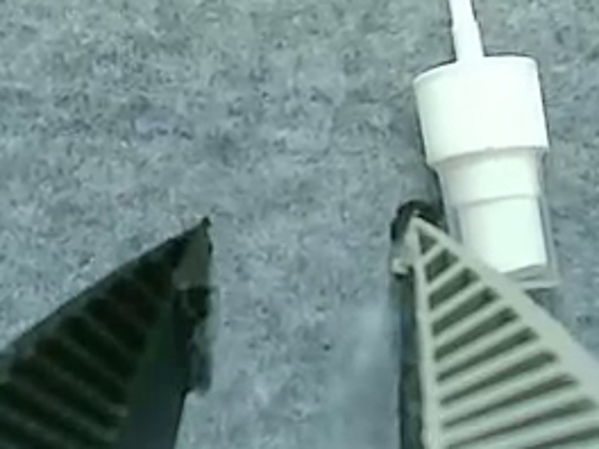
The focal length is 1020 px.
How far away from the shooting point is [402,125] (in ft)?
0.659

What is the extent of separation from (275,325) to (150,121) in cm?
4.8

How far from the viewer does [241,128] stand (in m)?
0.204

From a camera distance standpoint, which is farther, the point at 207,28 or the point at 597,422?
the point at 207,28

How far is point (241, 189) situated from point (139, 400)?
9.7 cm

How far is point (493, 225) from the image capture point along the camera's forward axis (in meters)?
0.179

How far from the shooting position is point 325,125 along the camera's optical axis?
20.2 cm

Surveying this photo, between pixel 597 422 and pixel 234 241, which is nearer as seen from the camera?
pixel 597 422

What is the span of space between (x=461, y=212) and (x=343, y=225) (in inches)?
1.00

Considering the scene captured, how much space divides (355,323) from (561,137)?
5.3cm

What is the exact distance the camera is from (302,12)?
0.206 metres

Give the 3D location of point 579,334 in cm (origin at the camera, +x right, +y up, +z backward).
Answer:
(5.1, -1.9, -19.3)

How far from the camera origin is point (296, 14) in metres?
0.206

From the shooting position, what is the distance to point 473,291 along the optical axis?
12.2cm

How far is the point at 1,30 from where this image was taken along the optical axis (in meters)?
0.213

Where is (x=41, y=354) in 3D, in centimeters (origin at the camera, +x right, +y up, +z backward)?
(-2.7, -1.4, -11.0)

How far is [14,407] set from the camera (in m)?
0.101

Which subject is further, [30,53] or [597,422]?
[30,53]

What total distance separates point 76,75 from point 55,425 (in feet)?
0.403

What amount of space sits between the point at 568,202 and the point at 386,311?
0.130 ft

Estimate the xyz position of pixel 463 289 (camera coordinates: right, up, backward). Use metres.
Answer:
(0.019, -0.007, -0.123)
